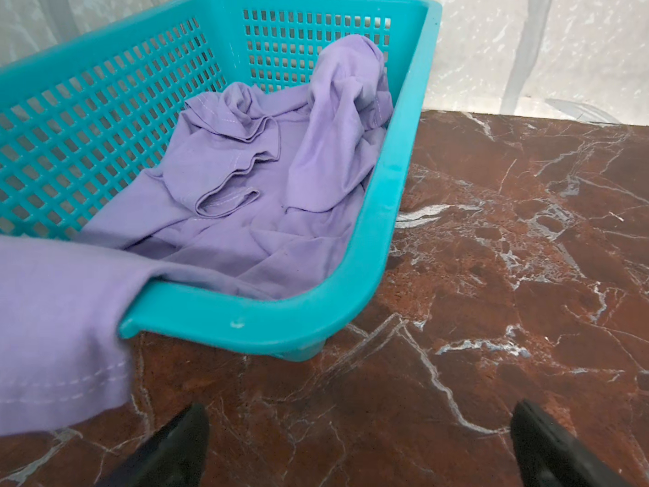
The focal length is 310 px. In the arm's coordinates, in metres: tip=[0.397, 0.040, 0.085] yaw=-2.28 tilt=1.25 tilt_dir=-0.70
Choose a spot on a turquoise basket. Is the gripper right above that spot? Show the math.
Turquoise basket: at (43, 135)
Going straight down, the gripper lands at: (361, 476)
Error right in the picture ~ -0.212 m
Error up in the picture ~ 0.167 m
Picture right, in the arm's axes = (cos(yaw), sin(yaw)) = (cos(-2.28), sin(-2.28)) = (-0.651, -0.759)
Picture up, in the arm's axes = (-sin(yaw), cos(yaw)) = (0.759, -0.651)
Move = error right * picture right + error up * picture up = -0.212 * (-0.651, -0.759) + 0.167 * (0.759, -0.651) = (0.265, 0.052) m
Goal = tip + move = (0.397, 0.040) + (0.265, 0.052) = (0.662, 0.092) m
Length of the move = sqrt(0.265**2 + 0.052**2) = 0.270 m
Lined up (within 0.02 m)? 0.270 >= 0.02, so no
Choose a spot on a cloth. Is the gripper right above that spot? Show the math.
Cloth: at (25, 301)
Going straight down, the gripper lands at: (361, 476)
Error right in the picture ~ -0.087 m
Error up in the picture ~ 0.019 m
Picture right, in the arm's axes = (cos(yaw), sin(yaw)) = (cos(-2.28), sin(-2.28)) = (-0.651, -0.759)
Picture up, in the arm's axes = (-sin(yaw), cos(yaw)) = (0.759, -0.651)
Move = error right * picture right + error up * picture up = -0.087 * (-0.651, -0.759) + 0.019 * (0.759, -0.651) = (0.071, 0.054) m
Goal = tip + move = (0.397, 0.040) + (0.071, 0.054) = (0.468, 0.094) m
Length of the move = sqrt(0.071**2 + 0.054**2) = 0.089 m
Lined up (within 0.02 m)? 0.089 >= 0.02, so no
